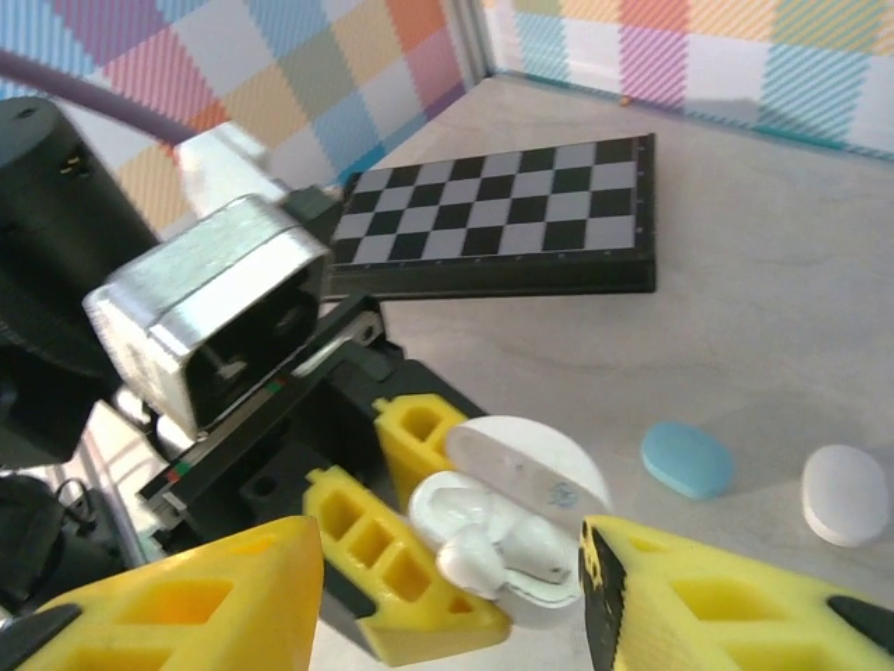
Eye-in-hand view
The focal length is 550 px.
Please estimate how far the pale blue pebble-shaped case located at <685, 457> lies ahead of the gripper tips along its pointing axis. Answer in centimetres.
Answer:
22.7 centimetres.
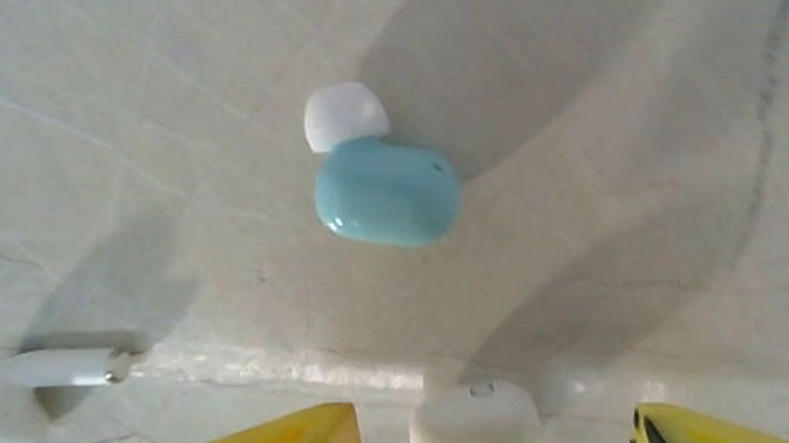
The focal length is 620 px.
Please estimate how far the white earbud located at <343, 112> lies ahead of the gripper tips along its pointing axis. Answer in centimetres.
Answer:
2.0 centimetres.
